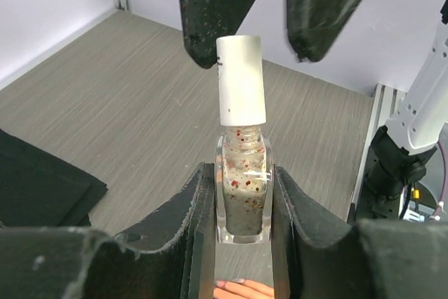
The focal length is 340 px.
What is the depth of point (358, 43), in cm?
78.6
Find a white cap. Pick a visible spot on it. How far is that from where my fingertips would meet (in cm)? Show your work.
Where the fingertips would meet: at (243, 172), depth ≈ 14.9 cm
White cap: at (239, 51), depth ≈ 11.0 cm
Ahead = object depth − fingertip depth = 11.0 − 14.9 = -3.9 cm
Right of the fingertips ≈ 0.0 cm
Down from the fingertips ≈ -4.3 cm
Straight-line distance = √(ahead² + right² + down²) = √((-3.9)² + 0.0² + (-4.3)²) = 5.8 cm
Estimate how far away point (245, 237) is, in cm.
12.2
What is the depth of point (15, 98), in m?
0.655
